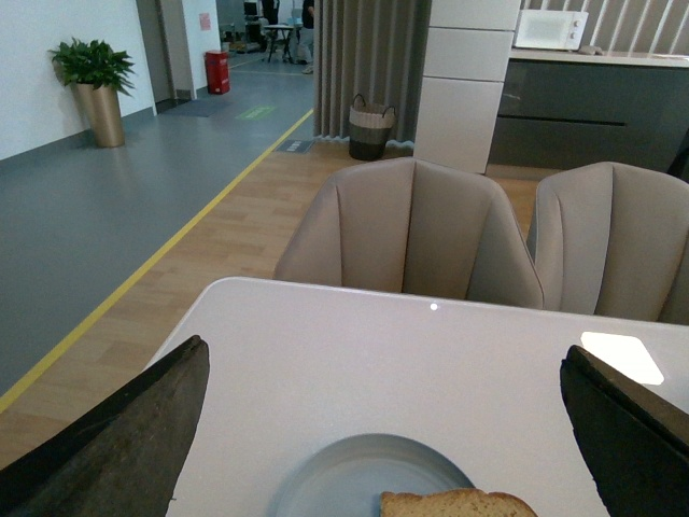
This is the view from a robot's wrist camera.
### Work out how the tool tip must move in its own frame to touch the plate at (338,479).
left by 1.4 cm, then down by 33.7 cm, then forward by 18.9 cm

